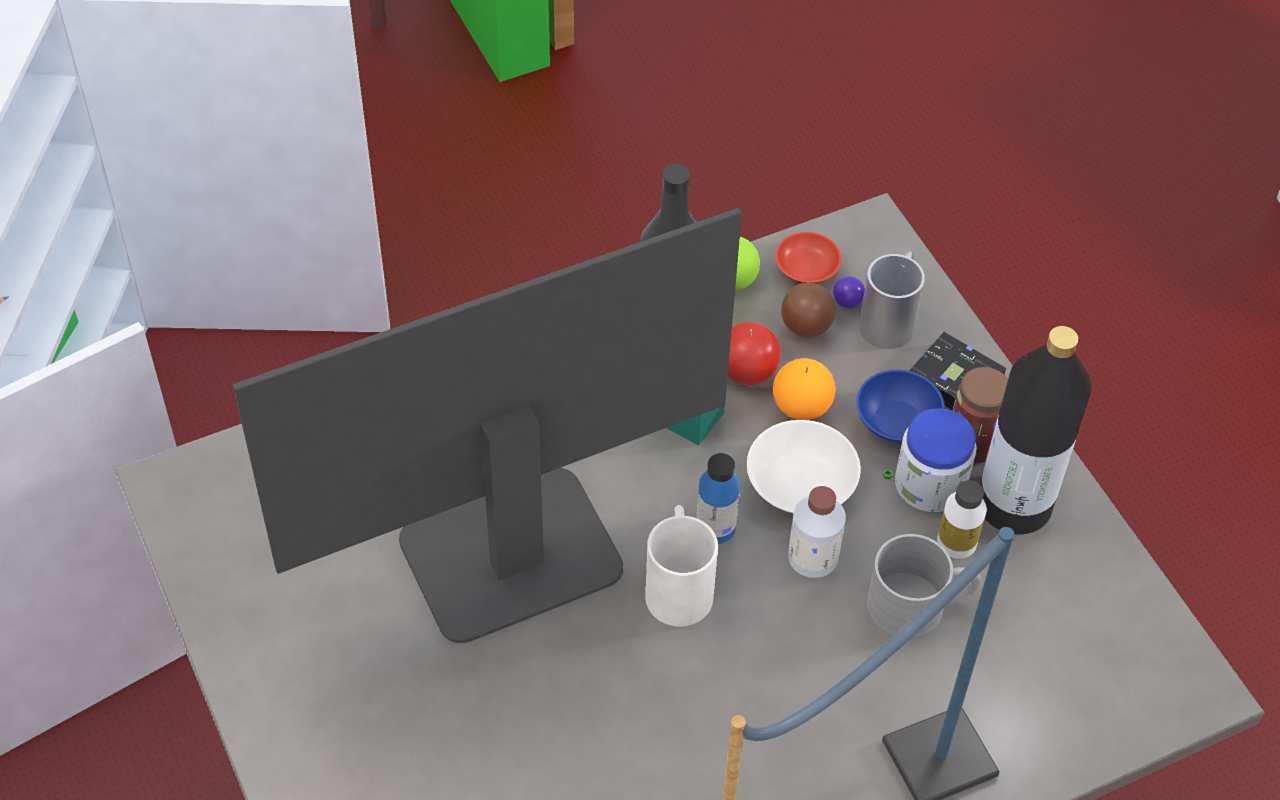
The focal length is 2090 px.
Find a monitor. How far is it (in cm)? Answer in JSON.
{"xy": [495, 425], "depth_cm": 212.7}
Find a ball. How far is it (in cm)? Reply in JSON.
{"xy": [808, 310], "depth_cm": 250.7}
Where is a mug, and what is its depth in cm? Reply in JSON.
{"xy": [891, 300], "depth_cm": 247.4}
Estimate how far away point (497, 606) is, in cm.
231.3
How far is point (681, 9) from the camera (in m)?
3.790
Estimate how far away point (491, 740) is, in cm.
222.7
